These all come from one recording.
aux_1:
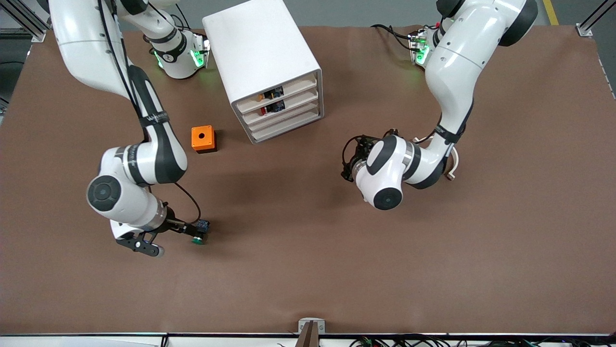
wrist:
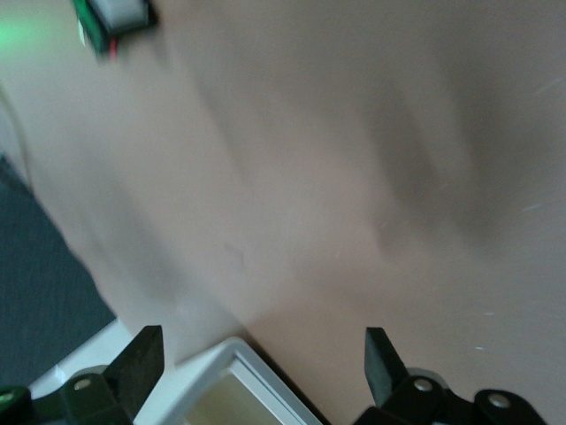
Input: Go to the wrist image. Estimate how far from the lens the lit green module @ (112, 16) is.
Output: 0.164 meters
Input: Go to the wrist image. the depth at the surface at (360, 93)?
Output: 0.137 meters
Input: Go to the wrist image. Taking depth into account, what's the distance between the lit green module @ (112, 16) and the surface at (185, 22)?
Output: 0.034 meters
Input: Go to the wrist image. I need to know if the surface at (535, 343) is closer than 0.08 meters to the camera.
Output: no
